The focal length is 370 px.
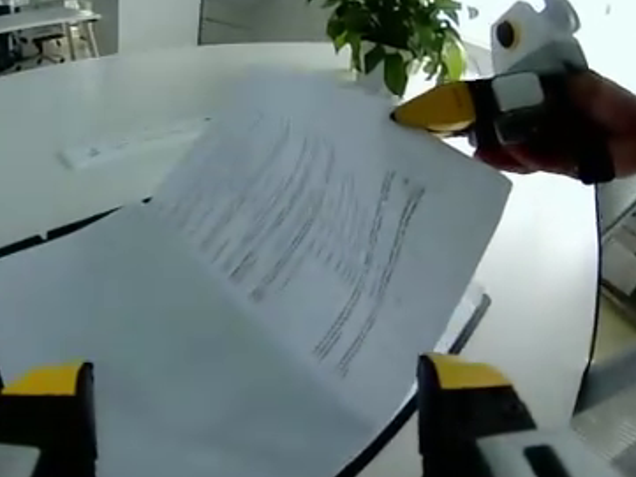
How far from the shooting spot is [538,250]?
17.12 inches

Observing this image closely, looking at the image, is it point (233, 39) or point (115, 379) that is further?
point (233, 39)

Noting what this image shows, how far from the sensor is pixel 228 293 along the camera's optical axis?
0.908 ft

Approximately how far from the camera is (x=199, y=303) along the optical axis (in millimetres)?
263

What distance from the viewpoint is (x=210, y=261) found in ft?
0.971

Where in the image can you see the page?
(305,249)

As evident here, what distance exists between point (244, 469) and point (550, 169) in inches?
10.94

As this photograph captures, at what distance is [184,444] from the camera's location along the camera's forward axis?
18.3cm

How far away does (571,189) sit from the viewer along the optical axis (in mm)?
649

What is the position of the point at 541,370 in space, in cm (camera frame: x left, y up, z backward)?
(-20.8, -12.5, -28.1)

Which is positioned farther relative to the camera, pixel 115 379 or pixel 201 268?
pixel 201 268

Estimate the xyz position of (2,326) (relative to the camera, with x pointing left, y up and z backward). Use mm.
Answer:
(228, -76, -197)

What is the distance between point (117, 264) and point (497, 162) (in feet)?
0.984

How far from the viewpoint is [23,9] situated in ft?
7.962

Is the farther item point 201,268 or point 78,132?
point 78,132

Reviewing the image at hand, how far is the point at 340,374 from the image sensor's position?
242 millimetres

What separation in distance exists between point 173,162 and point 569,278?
1.735ft

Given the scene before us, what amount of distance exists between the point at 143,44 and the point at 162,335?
2.862 meters
